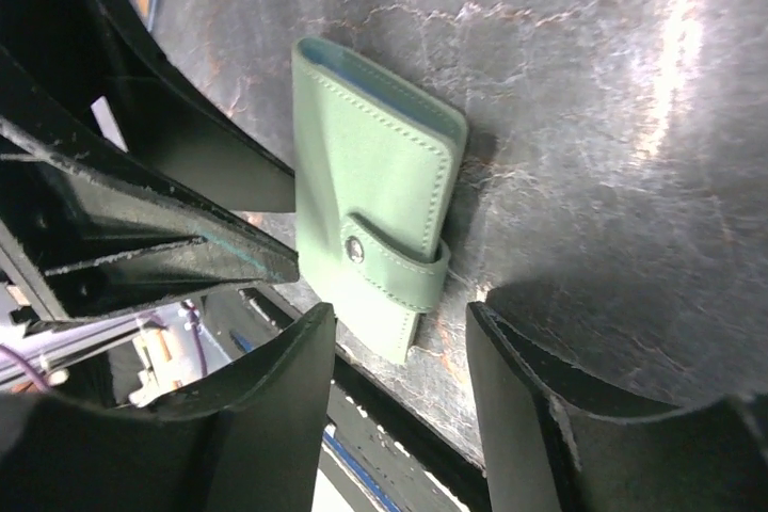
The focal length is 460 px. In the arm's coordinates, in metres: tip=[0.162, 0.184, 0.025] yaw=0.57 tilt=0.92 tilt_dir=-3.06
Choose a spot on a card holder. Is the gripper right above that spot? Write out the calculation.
Card holder: at (380, 136)
Where the gripper would land: (420, 301)
Error right in the picture ≈ -0.013 m
Error up in the picture ≈ 0.054 m
Picture right, in the arm's axes = (cos(yaw), sin(yaw)) = (cos(0.57), sin(0.57)) = (0.842, 0.540)
Picture up, in the arm's axes = (-sin(yaw), cos(yaw)) = (-0.540, 0.842)
Move = error right * picture right + error up * picture up = -0.013 * (0.842, 0.540) + 0.054 * (-0.540, 0.842) = (-0.040, 0.038) m
New position = tip + move = (0.162, 0.184) + (-0.040, 0.038) = (0.122, 0.222) m
Length of the move = sqrt((-0.040)^2 + 0.038^2) = 0.055 m
Lined up (within 0.02 m)? 0.055 >= 0.02, so no
